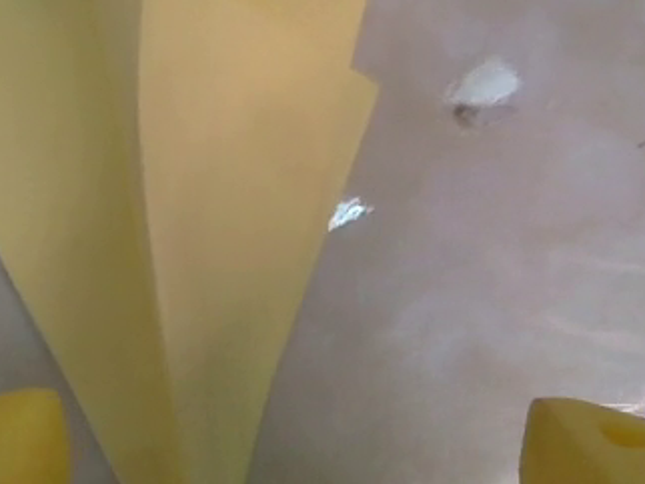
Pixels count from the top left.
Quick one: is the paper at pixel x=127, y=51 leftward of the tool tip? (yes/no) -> yes
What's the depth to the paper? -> Looks like 14.0 cm.
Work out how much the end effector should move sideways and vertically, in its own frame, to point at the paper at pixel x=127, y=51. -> It's 3.0 cm to the left and 2.6 cm up.
